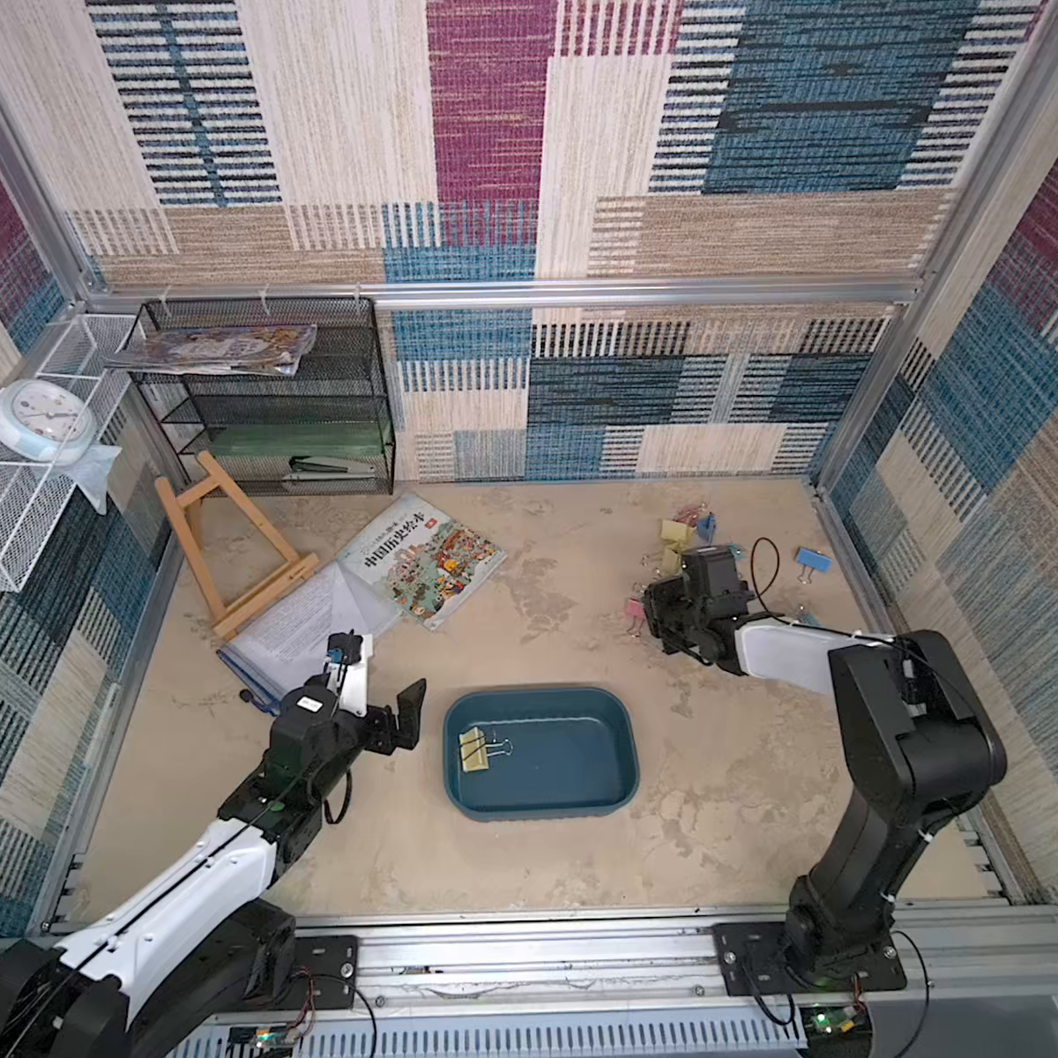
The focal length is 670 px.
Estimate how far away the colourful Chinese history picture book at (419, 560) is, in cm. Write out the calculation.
Endpoints: (380, 599), (458, 521)
Actual span ≈ 19.2 cm
Span in pixels = √((458 - 380)² + (599 - 521)²) = 110 px
Distance = focal length · actual span / span in pixels = 670 · 19.2 / 110 = 116.9 cm
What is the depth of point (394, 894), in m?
0.804
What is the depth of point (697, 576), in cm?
80.7
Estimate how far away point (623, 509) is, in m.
1.190
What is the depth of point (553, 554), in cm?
113.1
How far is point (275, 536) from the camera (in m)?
1.023
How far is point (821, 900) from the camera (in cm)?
64.8
